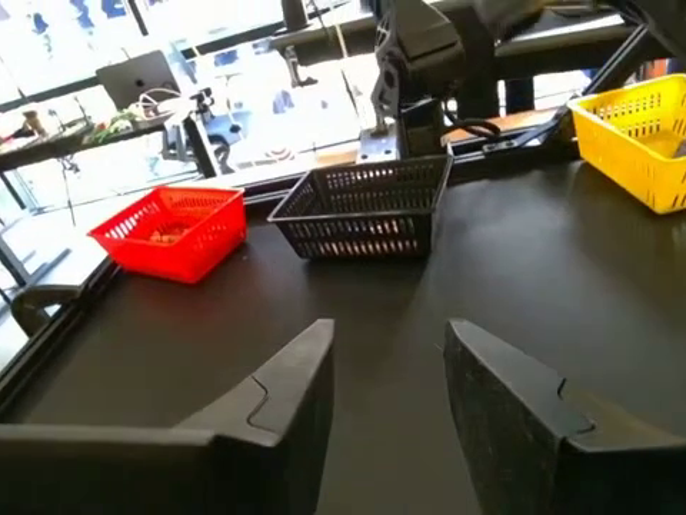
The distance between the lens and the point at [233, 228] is 0.49 m.
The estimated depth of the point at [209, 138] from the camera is 2.34 m.
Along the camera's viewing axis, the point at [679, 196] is 0.36 m out.
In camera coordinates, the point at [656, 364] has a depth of 0.26 m.
